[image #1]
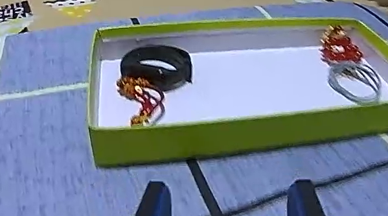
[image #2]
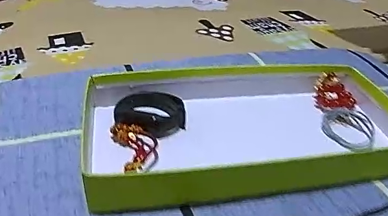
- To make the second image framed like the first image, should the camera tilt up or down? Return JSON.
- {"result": "down"}
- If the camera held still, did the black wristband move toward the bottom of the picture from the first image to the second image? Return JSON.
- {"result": "yes"}
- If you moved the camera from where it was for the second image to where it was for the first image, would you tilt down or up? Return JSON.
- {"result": "down"}
